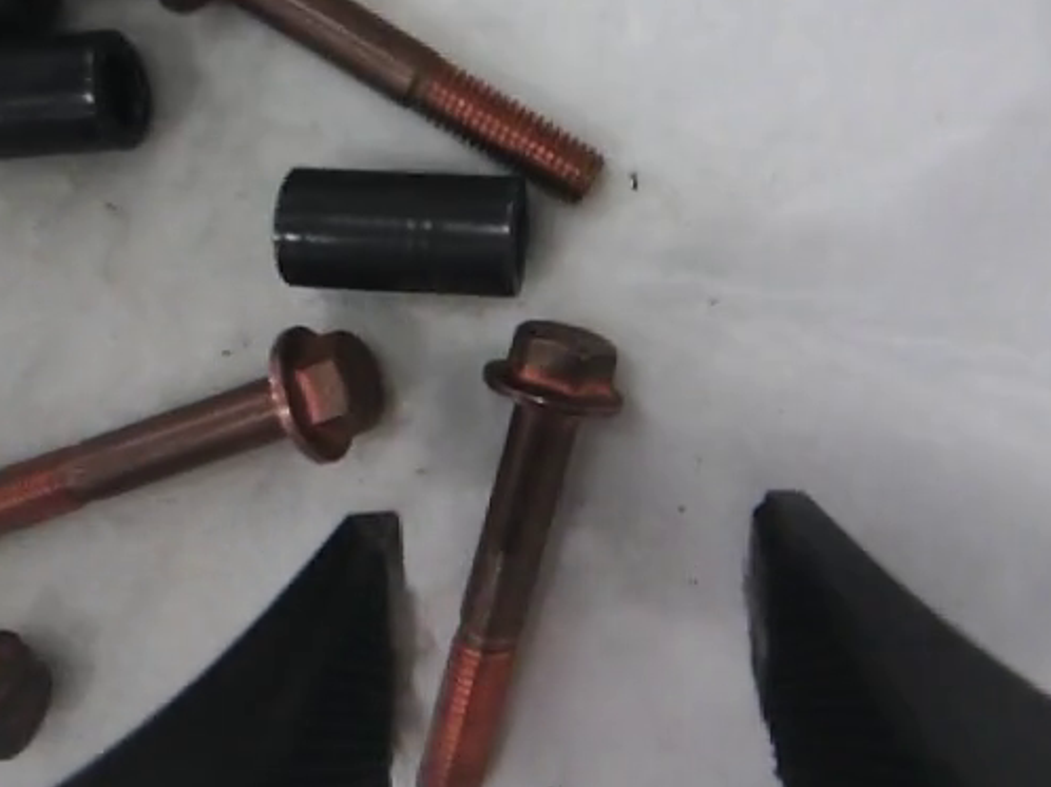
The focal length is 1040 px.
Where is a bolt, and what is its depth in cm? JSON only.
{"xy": [518, 549], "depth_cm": 14.7}
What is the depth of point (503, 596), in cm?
14.8
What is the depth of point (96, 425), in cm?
15.8
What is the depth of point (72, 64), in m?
0.142
